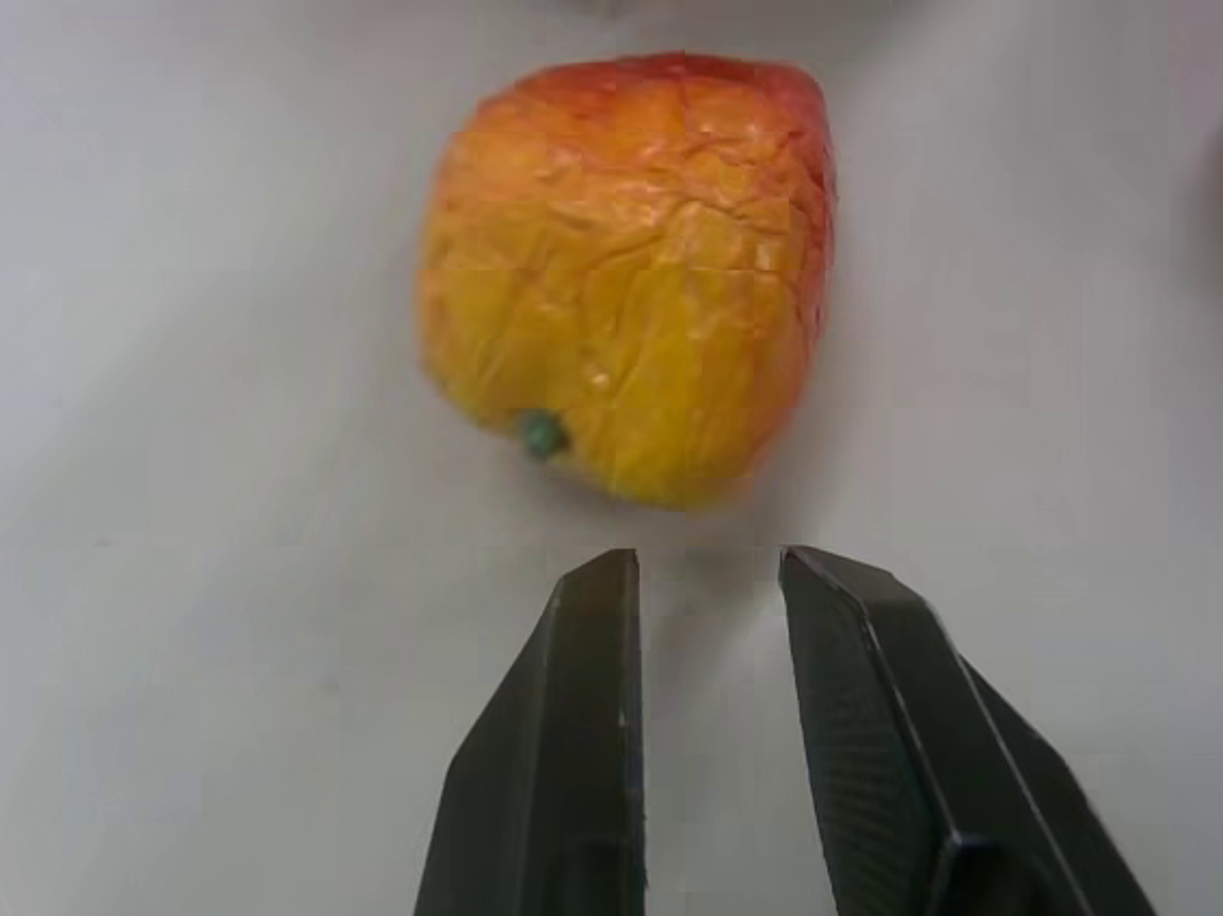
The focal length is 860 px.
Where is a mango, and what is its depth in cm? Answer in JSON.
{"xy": [625, 275], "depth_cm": 9.3}
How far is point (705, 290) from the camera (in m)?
0.091
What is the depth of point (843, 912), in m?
0.080
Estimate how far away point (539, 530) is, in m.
0.114
